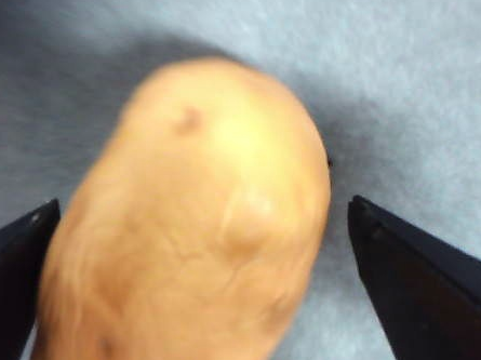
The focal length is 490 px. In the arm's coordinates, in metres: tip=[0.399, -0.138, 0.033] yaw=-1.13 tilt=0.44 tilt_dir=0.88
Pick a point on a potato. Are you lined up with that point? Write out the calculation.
Potato: pixel (188, 222)
Going straight down, the gripper lands at: (205, 214)
Offset right in the picture ≈ 0.003 m
Offset up in the picture ≈ 0.005 m
Picture right, in the arm's axes = (cos(yaw), sin(yaw)) = (cos(-1.13), sin(-1.13)) = (0.427, -0.904)
Picture up, in the arm's axes = (-sin(yaw), cos(yaw)) = (0.904, 0.427)
Move = offset right * picture right + offset up * picture up = 0.003 * (0.427, -0.904) + 0.005 * (0.904, 0.427) = (0.006, -0.001) m
New position = tip + move = (0.399, -0.138) + (0.006, -0.001) = (0.405, -0.139) m
Distance to move = sqrt(0.006^2 + (-0.001)^2) = 0.006 m
Lined up (within 0.02 m)? 0.006 < 0.02, so yes
